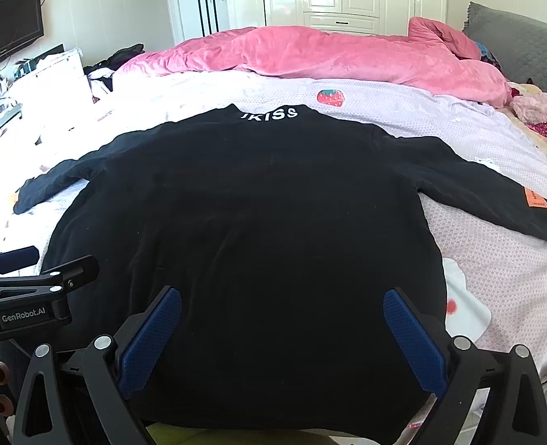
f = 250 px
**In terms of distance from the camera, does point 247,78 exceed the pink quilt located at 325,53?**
Yes.

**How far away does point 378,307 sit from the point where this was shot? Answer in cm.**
That's 16.5 cm.

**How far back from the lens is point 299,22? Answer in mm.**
2007 mm from the camera.

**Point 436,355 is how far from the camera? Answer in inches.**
Roughly 2.3 in.

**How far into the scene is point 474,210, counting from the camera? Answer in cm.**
It's about 21.3 cm away.

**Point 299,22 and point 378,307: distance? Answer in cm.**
They're about 284.2 cm apart.

